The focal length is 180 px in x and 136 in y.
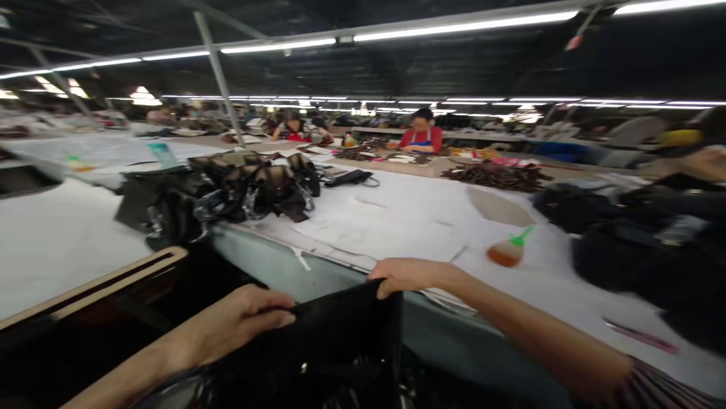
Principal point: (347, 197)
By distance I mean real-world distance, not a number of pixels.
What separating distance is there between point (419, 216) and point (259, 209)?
0.563 metres

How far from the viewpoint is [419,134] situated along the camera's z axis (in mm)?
1714

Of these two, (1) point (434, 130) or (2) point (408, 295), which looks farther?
(1) point (434, 130)

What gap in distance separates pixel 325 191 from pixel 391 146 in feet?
4.711

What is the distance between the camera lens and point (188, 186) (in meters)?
0.555

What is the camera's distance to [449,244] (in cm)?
50.5

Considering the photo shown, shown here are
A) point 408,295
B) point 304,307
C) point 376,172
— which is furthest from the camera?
point 376,172

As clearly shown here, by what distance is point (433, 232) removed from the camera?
21.59 inches

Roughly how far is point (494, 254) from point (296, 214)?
0.560 meters

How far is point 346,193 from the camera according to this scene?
77.3cm

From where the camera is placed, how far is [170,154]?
3.018 feet

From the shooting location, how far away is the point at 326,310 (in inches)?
9.13

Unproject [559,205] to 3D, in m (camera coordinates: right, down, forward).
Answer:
(0.773, 0.039, 0.641)

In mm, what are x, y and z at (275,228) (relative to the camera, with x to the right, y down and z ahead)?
(-221, 125, 533)

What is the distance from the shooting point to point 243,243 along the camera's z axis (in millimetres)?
508

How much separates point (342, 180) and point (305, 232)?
1.484 feet

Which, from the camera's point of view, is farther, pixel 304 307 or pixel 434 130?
pixel 434 130

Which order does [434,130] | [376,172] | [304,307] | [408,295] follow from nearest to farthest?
[304,307] < [408,295] < [376,172] < [434,130]

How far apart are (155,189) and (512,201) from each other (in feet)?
4.522

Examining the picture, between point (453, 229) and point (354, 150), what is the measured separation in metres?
1.090

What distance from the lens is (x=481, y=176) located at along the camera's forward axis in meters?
1.001

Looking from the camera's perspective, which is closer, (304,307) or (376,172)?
(304,307)

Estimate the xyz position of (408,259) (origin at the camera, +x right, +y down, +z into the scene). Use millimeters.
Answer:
(89, 123, 261)
